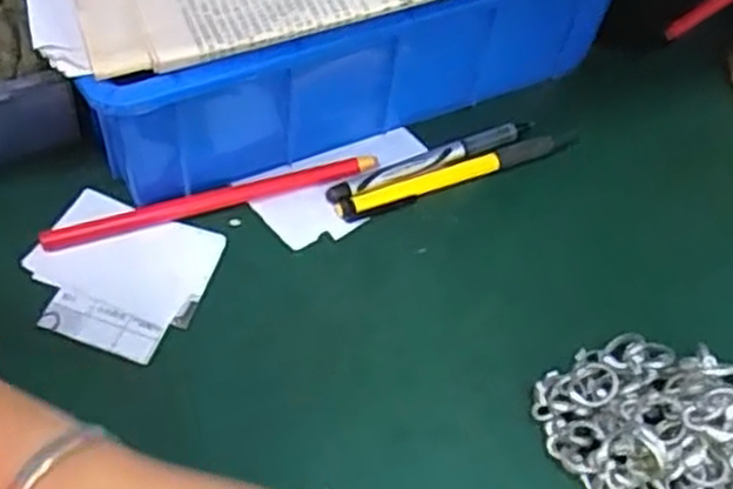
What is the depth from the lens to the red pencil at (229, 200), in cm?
40.9
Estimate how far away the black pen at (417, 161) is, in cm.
42.7
